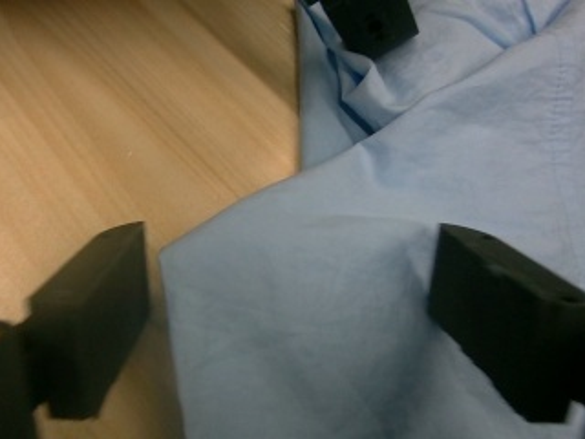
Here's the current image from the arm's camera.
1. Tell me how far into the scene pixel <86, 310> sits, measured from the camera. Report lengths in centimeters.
approx. 6.0 cm
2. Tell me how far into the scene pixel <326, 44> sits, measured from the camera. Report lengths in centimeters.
approx. 14.9 cm
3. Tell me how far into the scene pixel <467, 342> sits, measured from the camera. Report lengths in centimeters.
approx. 8.5 cm
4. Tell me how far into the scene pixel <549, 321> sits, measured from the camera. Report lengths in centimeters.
approx. 6.6 cm
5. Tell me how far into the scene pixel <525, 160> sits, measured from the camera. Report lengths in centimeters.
approx. 13.9 cm
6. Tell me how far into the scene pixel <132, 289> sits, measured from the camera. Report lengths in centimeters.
approx. 7.7 cm
